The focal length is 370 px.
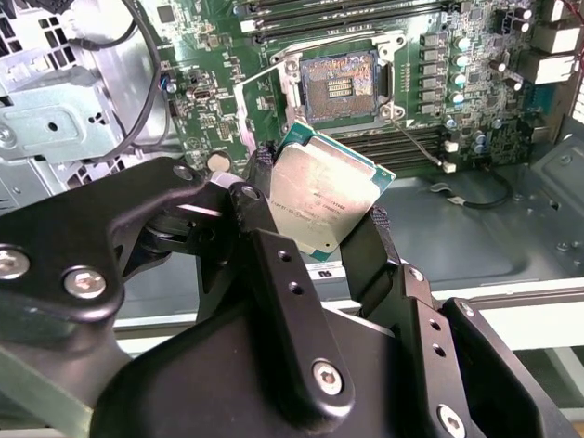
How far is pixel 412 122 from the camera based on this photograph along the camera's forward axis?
0.31 metres

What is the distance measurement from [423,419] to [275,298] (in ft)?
0.12

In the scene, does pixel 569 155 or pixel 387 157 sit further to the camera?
pixel 387 157

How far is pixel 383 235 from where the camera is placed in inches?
5.30

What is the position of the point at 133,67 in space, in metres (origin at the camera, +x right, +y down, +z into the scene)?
(-0.132, -0.126, 0.301)

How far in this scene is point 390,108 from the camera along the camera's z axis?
299 millimetres

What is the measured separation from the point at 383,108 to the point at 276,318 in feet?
0.87

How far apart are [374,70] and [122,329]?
26.2cm

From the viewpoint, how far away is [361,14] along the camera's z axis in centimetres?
26.2

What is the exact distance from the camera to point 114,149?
0.808ft

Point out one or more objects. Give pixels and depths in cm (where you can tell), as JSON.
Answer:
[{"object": "cpu cover", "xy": [241, 109]}, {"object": "green motherboard", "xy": [476, 53], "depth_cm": 27.7}]

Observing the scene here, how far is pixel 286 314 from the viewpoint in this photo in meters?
0.07

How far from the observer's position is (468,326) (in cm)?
10.2

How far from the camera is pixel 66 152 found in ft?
0.79

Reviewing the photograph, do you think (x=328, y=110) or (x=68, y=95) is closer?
(x=68, y=95)

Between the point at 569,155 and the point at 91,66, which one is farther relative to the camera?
the point at 91,66

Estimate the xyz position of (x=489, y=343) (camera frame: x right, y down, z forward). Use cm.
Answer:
(5.2, 3.3, 9.7)
